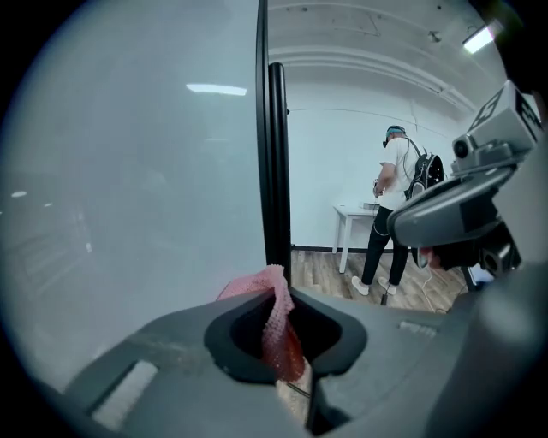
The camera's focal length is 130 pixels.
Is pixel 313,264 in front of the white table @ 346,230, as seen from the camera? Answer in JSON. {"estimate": false}
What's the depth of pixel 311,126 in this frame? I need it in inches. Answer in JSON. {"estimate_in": 57.9}
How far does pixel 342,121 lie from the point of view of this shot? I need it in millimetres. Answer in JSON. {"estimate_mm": 1369}
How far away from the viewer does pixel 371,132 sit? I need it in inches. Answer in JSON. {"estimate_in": 52.5}
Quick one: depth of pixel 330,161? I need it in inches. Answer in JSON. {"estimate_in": 61.2}
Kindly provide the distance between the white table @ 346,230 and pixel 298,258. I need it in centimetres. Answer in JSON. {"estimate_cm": 72.9}
